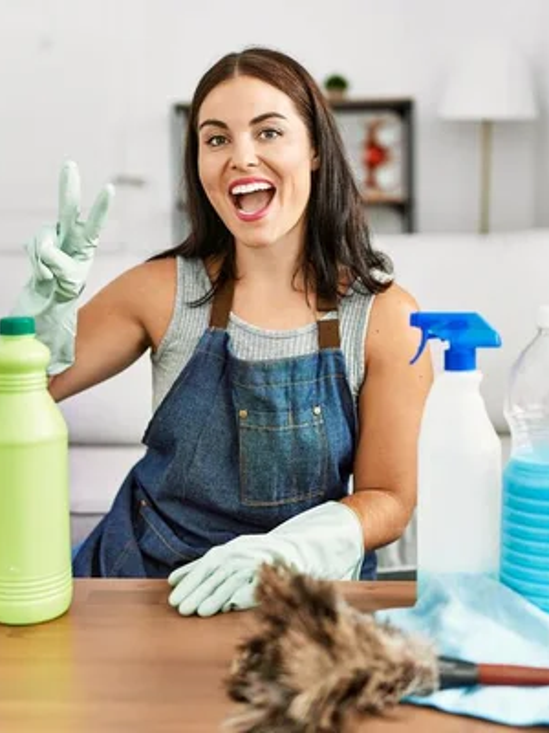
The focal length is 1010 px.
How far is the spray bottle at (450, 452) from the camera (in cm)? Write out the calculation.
Edges: (455, 311), (462, 574)
True size ≈ 21.8 cm
Size in pixels = sqrt((462 - 455)^2 + (574 - 311)^2) = 263 px
Distance = focal length * true size / size in pixels = 1010 * 21.8 / 263 = 83.7 cm
